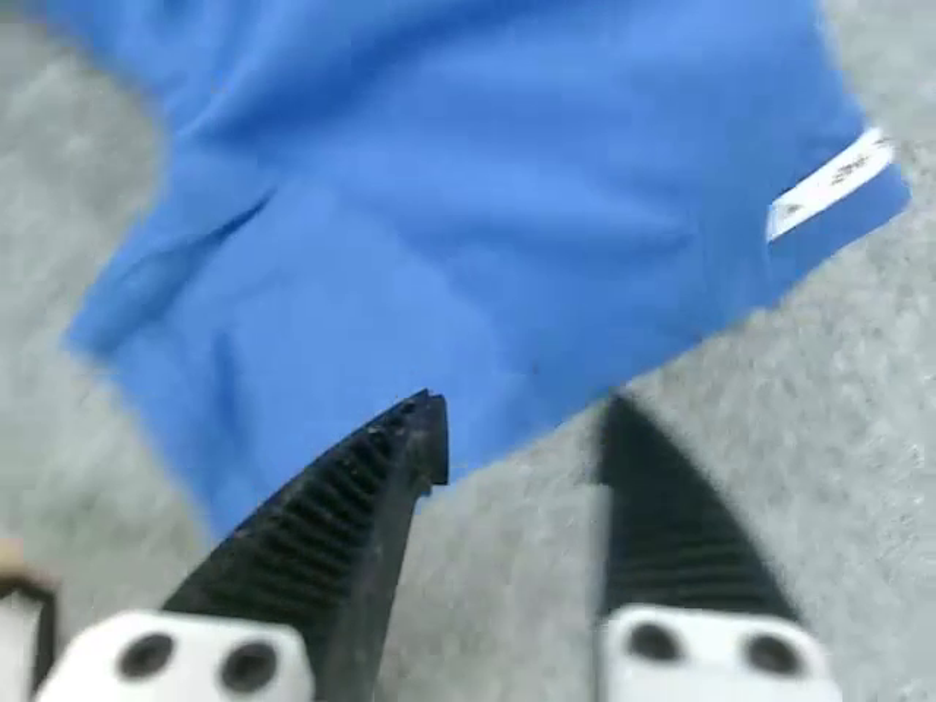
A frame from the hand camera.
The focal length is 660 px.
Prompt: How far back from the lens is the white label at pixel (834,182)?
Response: The depth is 22.0 cm.

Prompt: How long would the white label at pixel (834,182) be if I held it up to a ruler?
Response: Best guess, 5.1 cm.

